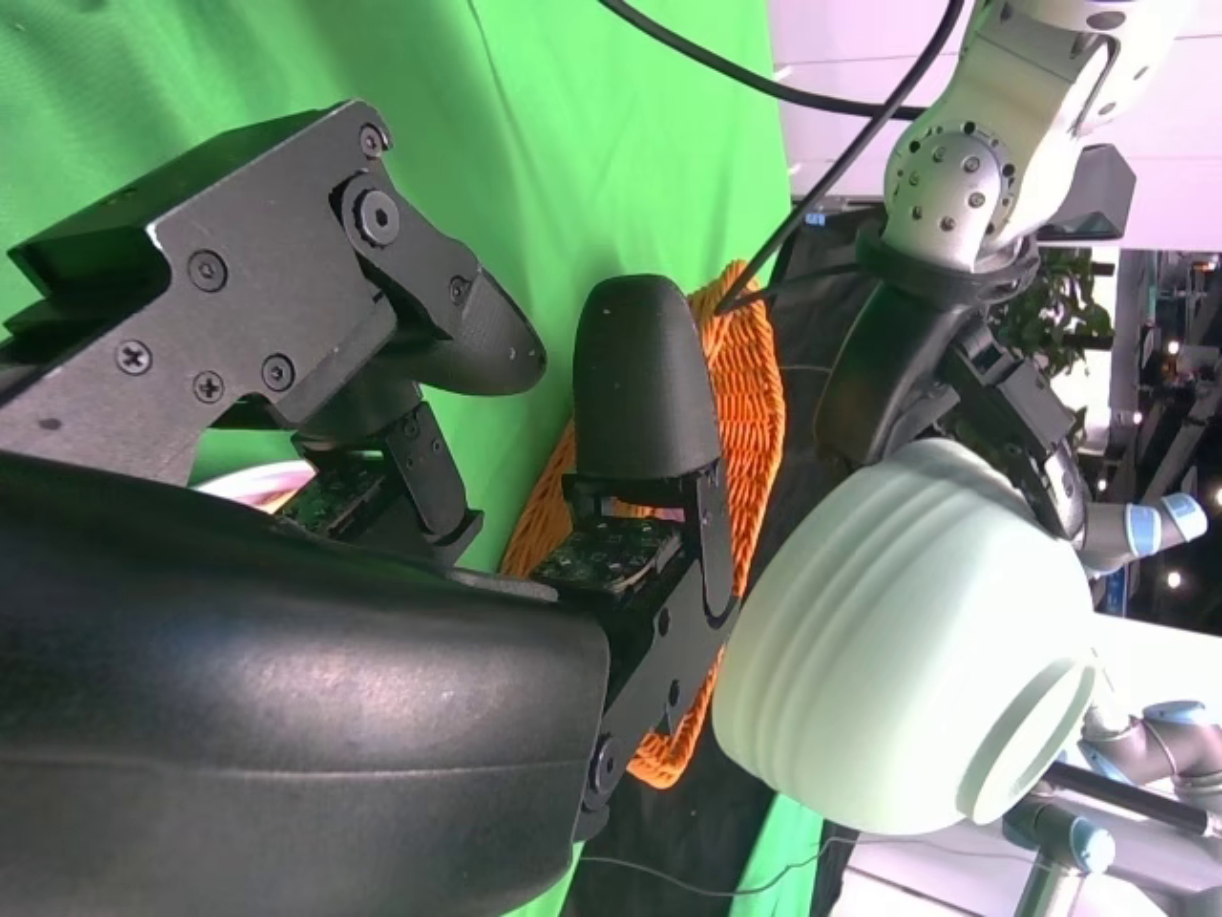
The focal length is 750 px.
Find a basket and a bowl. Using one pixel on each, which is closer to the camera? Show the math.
Basket: at (736, 411), depth ≈ 55.7 cm
Bowl: at (900, 671), depth ≈ 28.8 cm
Comparison: 28.8 < 55.7
Closer to the camera: bowl
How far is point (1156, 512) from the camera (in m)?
1.083
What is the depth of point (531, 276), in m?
0.388
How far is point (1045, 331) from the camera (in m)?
4.001
